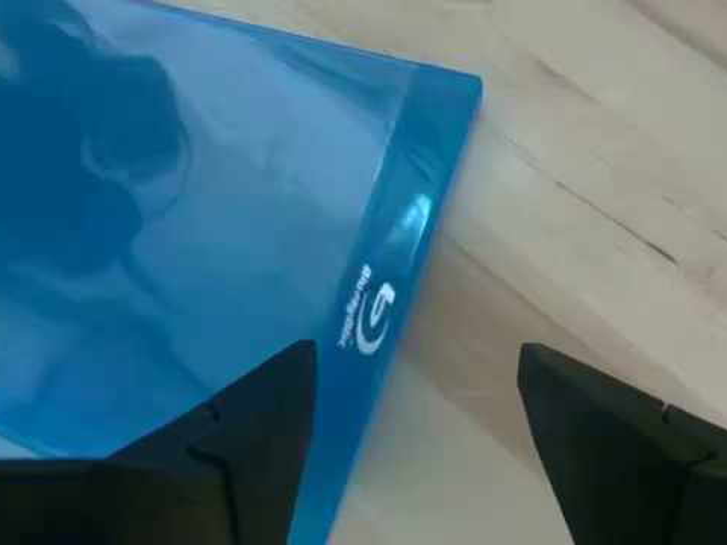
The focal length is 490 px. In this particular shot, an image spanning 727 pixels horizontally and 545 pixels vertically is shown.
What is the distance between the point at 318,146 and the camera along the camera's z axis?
0.14m

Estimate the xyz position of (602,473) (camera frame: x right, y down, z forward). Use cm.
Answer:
(3.6, 3.1, 7.4)

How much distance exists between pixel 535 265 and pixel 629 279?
24mm

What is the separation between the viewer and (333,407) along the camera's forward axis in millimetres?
141

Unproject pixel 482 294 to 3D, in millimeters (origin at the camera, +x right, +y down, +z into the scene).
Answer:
(34, 6, 139)

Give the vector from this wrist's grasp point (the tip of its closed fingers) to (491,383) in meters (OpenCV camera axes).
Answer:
(0.023, 0.012, 0.029)

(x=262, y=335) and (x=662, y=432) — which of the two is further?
(x=262, y=335)

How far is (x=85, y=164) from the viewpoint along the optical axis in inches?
6.31

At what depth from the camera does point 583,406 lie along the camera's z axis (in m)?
0.08

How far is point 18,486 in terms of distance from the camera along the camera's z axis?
0.04m

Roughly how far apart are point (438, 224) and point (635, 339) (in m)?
0.06

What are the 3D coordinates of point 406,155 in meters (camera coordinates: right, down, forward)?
(0.012, -0.033, 0.139)

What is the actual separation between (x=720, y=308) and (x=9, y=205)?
8.54 inches

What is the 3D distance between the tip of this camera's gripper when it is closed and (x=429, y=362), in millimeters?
34

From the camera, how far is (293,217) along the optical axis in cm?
14.5

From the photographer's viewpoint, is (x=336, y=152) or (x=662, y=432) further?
(x=336, y=152)

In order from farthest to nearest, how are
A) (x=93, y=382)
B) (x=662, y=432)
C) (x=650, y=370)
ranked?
(x=93, y=382) > (x=650, y=370) > (x=662, y=432)

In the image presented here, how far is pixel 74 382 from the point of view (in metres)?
0.16

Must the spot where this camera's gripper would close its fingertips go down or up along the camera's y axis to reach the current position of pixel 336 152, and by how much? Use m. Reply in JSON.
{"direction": "up", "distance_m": 0.054}

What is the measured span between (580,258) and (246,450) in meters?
0.10

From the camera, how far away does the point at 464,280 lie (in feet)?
0.46

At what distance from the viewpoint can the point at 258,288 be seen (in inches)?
5.76

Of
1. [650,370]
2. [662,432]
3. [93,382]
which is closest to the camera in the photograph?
[662,432]

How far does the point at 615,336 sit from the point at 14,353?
0.610 feet

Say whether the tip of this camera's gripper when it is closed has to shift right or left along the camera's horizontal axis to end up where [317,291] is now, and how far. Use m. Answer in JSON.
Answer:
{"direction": "left", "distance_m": 0.026}

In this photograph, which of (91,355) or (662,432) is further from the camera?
(91,355)

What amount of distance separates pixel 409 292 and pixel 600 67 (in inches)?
3.16
